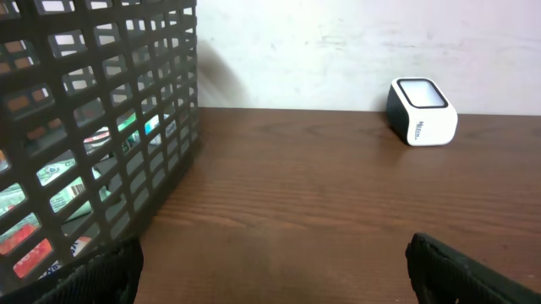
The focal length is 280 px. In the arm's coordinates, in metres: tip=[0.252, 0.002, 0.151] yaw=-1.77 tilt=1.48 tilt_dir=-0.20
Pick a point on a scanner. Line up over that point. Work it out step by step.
Scanner: at (422, 111)
Going straight down, the gripper lands: below the image
Gap right in the image ≈ 0.251 m
Gap up in the image ≈ 0.360 m
Image right, in the arm's axes = (cos(yaw), sin(yaw)) = (cos(-1.77), sin(-1.77)) = (-0.198, -0.980)
Image up, in the arm's axes = (-sin(yaw), cos(yaw)) = (0.980, -0.198)
Move = gap right * image right + gap up * image up = 0.251 * (-0.198, -0.980) + 0.360 * (0.980, -0.198) = (0.303, -0.317) m
Target = tip + move = (0.252, 0.002) + (0.303, -0.317) = (0.555, -0.315) m
Length of the move = sqrt(0.303^2 + (-0.317)^2) = 0.439 m
Lined up before moving (within 0.02 m)? 0.439 >= 0.02, so no
